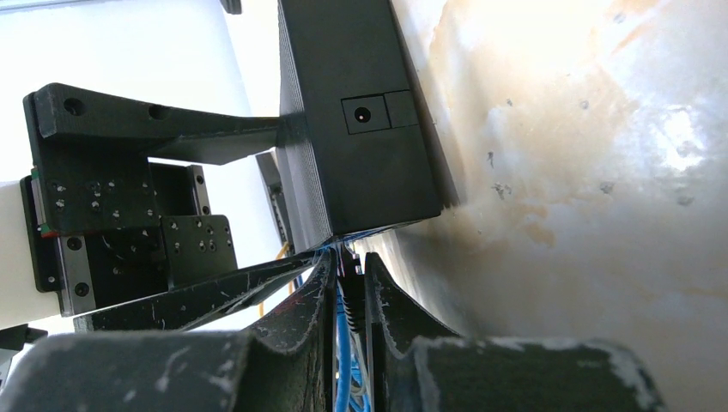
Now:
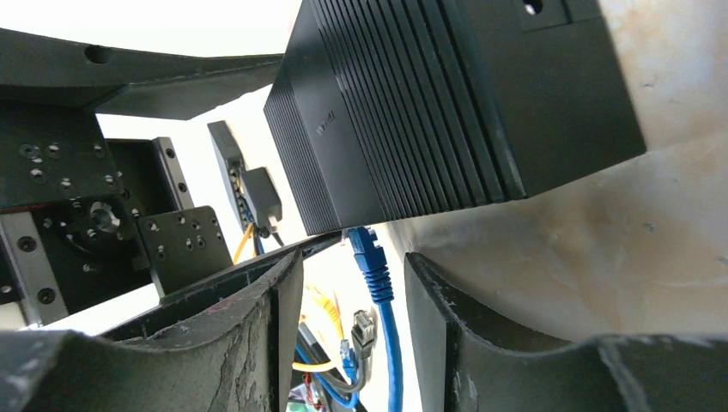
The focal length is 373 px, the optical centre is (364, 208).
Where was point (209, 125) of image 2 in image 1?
[257, 157]
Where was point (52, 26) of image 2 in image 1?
[140, 78]
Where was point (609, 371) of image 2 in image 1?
on the gripper
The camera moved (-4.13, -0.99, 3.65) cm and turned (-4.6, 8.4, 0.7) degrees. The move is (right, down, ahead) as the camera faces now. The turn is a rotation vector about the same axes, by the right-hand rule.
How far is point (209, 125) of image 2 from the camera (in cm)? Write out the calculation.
In image 1: (257, 157)
Lens distortion: small
Corrected for the turn = (257, 157) rotated by (4.6, -8.4, -0.7) degrees = (192, 124)
Parallax in x = 192 − 209 = -17 px
Pixels from centre = 192 − 364 = -172 px
Depth = (focal length × move right − pixels from centre × move ahead) ÷ parallax = (373 × (-4.13) − (-172) × 3.65) ÷ (-17) = (-1540.49 − (-627.8)) ÷ (-17) = -912.69 ÷ (-17) = 53.7 cm
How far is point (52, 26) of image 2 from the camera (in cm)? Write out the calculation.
In image 1: (140, 78)
Lens distortion: small
Corrected for the turn = (140, 78) rotated by (4.6, -8.4, -0.7) degrees = (46, 30)
Parallax in x = 46 − 52 = -6 px, too small to triangulate
Depth by eye ≈ 63.1 cm
